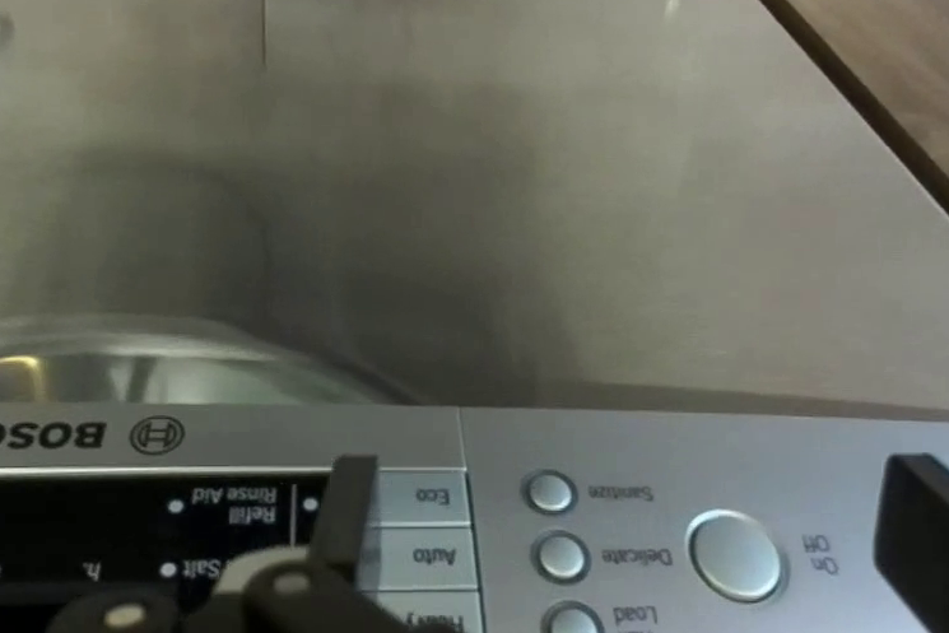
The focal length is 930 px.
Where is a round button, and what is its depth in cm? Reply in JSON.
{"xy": [734, 553], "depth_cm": 21.2}
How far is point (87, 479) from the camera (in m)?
0.201
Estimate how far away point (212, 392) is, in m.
0.245
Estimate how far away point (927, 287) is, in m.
0.313
